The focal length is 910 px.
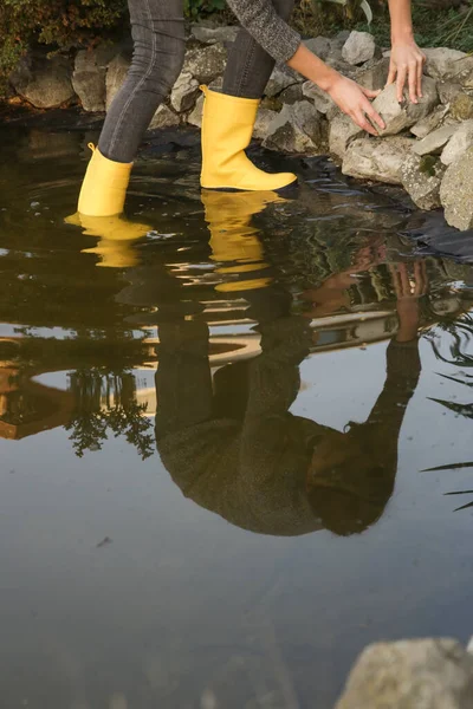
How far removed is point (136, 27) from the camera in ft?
11.1

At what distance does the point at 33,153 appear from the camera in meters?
4.96

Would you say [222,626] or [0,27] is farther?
[0,27]

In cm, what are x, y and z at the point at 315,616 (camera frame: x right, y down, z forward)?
(12, 40, 141)

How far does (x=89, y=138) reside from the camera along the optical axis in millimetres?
5352

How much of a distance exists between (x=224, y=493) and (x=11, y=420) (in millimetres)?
577

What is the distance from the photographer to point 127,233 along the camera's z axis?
11.2 ft

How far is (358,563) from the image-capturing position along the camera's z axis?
1527mm

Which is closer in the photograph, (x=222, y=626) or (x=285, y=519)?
(x=222, y=626)

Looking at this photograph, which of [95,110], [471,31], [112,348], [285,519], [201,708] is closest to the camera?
[201,708]

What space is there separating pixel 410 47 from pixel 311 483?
229 cm

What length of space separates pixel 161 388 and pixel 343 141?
2444mm

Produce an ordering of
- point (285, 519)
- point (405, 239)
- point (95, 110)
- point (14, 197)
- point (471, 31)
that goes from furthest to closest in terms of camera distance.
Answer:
point (95, 110) > point (471, 31) > point (14, 197) > point (405, 239) > point (285, 519)

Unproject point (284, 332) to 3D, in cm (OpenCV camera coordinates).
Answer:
(13, -6, 242)

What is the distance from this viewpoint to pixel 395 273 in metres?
2.87

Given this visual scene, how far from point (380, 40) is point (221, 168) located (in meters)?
1.66

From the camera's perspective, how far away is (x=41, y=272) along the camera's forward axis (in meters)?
2.95

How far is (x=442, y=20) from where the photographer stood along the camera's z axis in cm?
535

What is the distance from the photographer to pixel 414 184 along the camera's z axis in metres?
3.58

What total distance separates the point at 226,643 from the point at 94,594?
25 centimetres

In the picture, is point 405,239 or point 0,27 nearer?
point 405,239

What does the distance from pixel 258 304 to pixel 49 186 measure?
1.90m

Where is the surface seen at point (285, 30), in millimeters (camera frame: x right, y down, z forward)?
(174, -1154, 3238)
